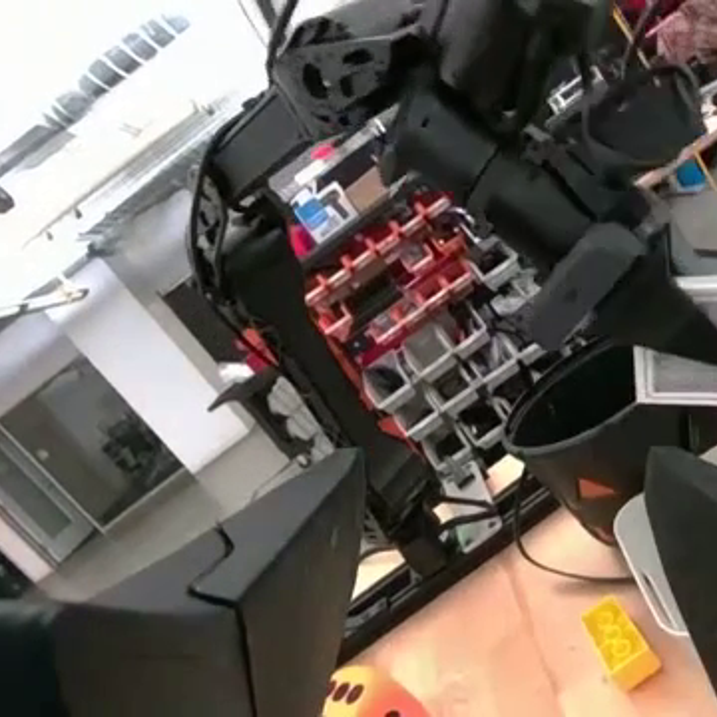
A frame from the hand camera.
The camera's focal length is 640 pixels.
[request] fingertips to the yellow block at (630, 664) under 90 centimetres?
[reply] yes
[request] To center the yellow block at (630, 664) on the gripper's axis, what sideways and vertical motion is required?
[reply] right: 11.3 centimetres and down: 27.7 centimetres
